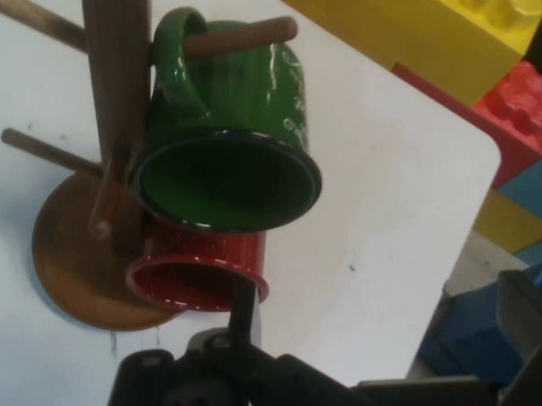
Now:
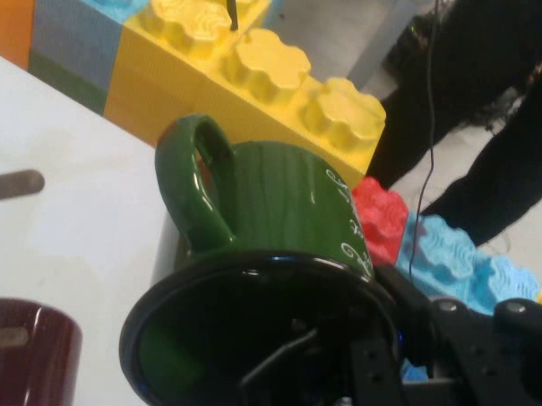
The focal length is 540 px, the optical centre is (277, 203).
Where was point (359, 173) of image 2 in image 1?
[517, 54]
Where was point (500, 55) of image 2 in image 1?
out of view
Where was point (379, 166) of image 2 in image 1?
[535, 48]
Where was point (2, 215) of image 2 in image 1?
hidden
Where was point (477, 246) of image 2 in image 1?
out of view
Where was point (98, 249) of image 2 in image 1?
hidden
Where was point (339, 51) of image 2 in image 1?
out of view
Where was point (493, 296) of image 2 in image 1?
out of view
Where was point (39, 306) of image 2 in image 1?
hidden
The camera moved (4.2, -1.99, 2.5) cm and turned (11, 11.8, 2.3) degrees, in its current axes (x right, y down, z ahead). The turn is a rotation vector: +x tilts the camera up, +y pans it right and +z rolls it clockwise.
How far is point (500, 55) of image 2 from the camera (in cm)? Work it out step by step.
In image 1: out of view, so can't triangulate
Depth by eye ≈ 94.0 cm
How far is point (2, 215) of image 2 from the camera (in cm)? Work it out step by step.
In image 1: hidden, so can't triangulate
Depth by eye ≈ 49.1 cm
